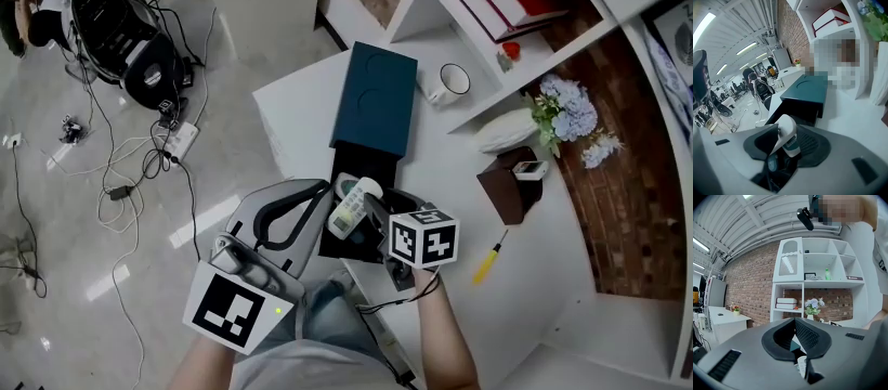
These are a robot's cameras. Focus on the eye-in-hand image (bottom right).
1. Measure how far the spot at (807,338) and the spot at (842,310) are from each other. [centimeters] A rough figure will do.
The distance is about 89 cm.
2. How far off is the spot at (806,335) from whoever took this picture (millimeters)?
69 mm or so.
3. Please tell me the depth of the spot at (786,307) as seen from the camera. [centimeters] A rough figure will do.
It's roughly 52 cm from the lens.
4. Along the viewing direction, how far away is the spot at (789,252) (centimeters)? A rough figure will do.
Depth: 56 cm.
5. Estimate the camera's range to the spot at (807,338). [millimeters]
It's about 65 mm away.
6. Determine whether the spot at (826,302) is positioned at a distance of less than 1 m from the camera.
Yes.
